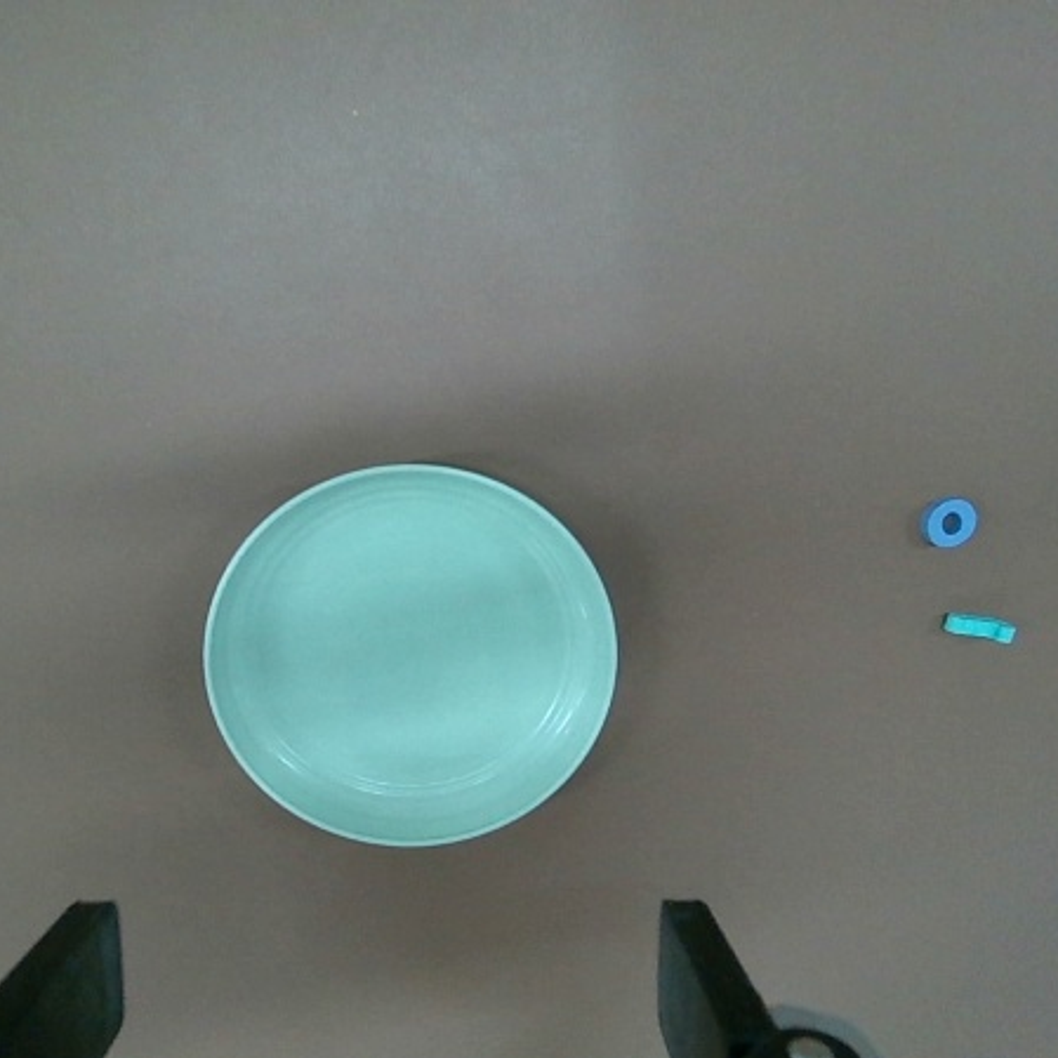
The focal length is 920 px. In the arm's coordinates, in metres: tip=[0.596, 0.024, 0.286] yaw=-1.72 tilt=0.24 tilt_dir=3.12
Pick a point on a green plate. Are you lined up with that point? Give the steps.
Green plate: at (408, 649)
Where the gripper would land: (407, 515)
Offset right in the image ≈ -0.002 m
Offset up in the image ≈ -0.069 m
Image right, in the arm's axes = (cos(yaw), sin(yaw)) = (cos(-1.72), sin(-1.72)) = (-0.149, -0.989)
Image up, in the arm's axes = (-sin(yaw), cos(yaw)) = (0.989, -0.149)
Move = offset right × image right + offset up × image up = -0.002 × (-0.149, -0.989) + (-0.069) × (0.989, -0.149) = (-0.068, 0.012) m
New position = tip + move = (0.596, 0.024) + (-0.068, 0.012) = (0.528, 0.036) m
Length of the move = √((-0.068)² + 0.012²) = 0.069 m
Lined up (within 0.02 m)? 0.069 ≥ 0.02, so no
